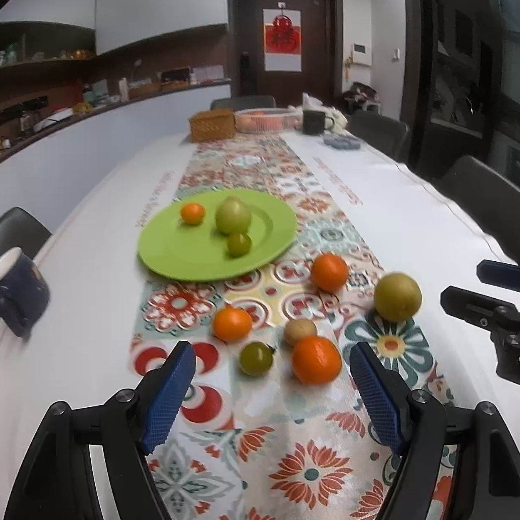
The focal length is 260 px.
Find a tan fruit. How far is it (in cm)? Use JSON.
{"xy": [300, 332], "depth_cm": 20.5}
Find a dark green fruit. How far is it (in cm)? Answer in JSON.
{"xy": [256, 359], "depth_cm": 19.0}
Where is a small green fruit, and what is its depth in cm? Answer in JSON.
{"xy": [240, 244], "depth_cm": 28.9}
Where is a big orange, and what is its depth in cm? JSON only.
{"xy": [316, 359], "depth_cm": 17.4}
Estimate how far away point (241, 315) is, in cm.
21.7
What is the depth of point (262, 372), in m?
0.191
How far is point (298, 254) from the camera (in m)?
0.314
